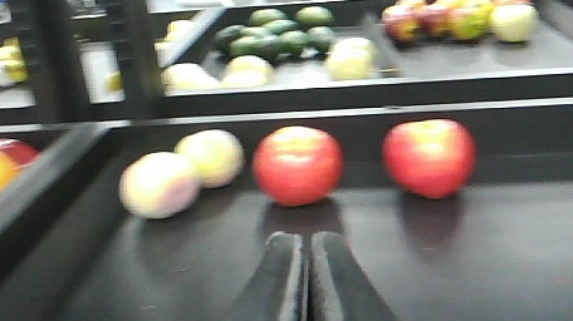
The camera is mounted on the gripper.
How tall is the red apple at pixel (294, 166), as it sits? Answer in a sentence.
It stands 79 mm high.

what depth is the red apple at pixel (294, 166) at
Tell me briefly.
Roughly 698 mm.

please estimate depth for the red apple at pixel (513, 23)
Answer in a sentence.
It's about 1294 mm away.

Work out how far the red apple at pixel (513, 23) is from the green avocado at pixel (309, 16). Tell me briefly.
Around 480 mm, point to point.

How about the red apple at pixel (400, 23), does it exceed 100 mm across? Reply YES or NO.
NO

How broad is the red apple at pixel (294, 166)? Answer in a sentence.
It measures about 107 mm.

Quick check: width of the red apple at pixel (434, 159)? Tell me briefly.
Around 103 mm, I'd say.

